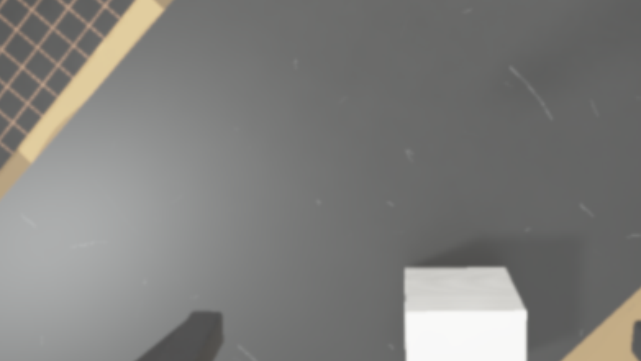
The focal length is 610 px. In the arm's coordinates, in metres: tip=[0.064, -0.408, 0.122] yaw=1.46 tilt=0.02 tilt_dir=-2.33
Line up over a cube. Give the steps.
Cube: pixel (464, 345)
Where the gripper would land: (413, 198)
Offset right in the picture ≈ 0.018 m
Offset up in the picture ≈ -0.041 m
Picture right, in the arm's axes = (cos(yaw), sin(yaw)) = (cos(1.46), sin(1.46)) = (0.111, 0.994)
Picture up, in the arm's axes = (-sin(yaw), cos(yaw)) = (-0.994, 0.111)
Move = offset right × picture right + offset up × picture up = 0.018 × (0.111, 0.994) + (-0.041) × (-0.994, 0.111) = (0.043, 0.013) m
Target = tip + move = (0.064, -0.408) + (0.043, 0.013) = (0.107, -0.395) m
Distance to move = √(0.043² + 0.013²) = 0.045 m
Already lined up (within 0.02 m)? 0.045 ≥ 0.02, so no
